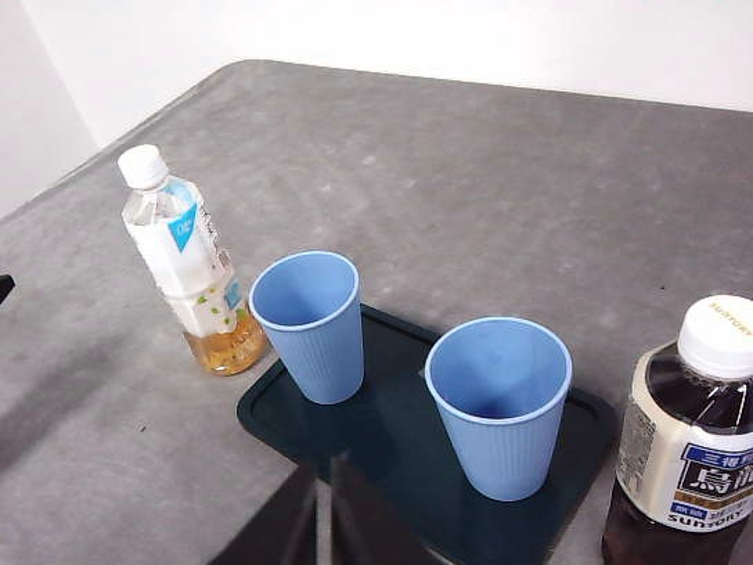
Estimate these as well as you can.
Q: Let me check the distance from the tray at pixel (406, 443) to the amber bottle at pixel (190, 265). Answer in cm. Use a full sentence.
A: Taking depth into account, the tray at pixel (406, 443) and the amber bottle at pixel (190, 265) are 21.4 centimeters apart.
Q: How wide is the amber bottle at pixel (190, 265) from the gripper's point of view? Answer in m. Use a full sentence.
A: Width-wise, the amber bottle at pixel (190, 265) comes in at 0.059 meters.
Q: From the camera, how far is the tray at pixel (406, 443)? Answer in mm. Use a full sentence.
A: The distance from the camera to the tray at pixel (406, 443) is 470 millimeters.
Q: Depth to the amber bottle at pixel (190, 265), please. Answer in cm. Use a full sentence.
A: Seen from the camera, the amber bottle at pixel (190, 265) lies at a depth of 48.3 centimeters.
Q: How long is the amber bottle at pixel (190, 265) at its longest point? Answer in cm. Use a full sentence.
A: The actual length of the amber bottle at pixel (190, 265) is close to 21.0 centimeters.
